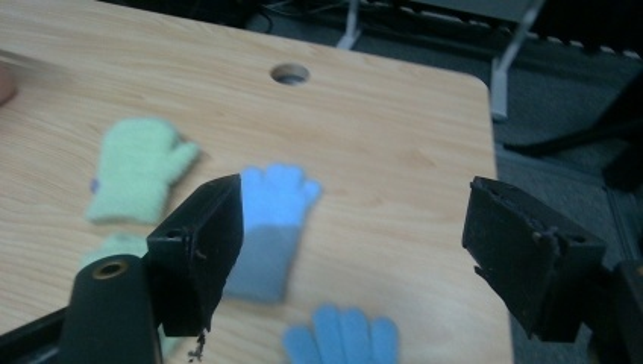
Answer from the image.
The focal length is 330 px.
Q: check: width of the plain green mitten at pixel x=146, y=161 < 5 cm? (yes/no)
A: No
Q: Which is nearer in depth, the glove at pixel x=354, y=342 or the plain green mitten at pixel x=146, y=161?
A: The glove
